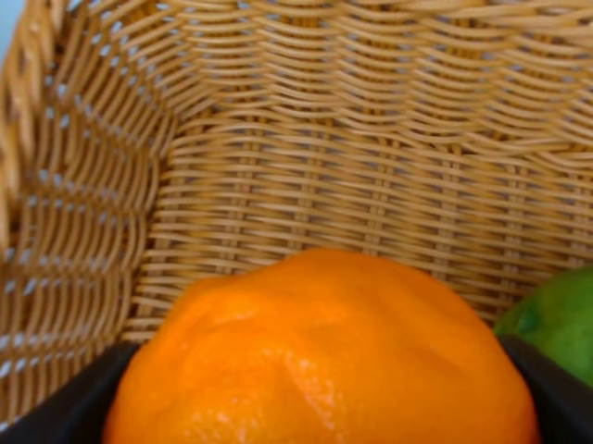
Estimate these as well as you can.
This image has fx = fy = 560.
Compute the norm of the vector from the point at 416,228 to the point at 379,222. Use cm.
1.4 centimetres

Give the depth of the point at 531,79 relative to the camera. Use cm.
17.4 centimetres

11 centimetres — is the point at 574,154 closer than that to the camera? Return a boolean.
false

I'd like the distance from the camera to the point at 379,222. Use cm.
21.0 centimetres

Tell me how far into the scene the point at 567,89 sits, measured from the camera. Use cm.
17.1 centimetres

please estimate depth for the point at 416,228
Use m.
0.210 metres

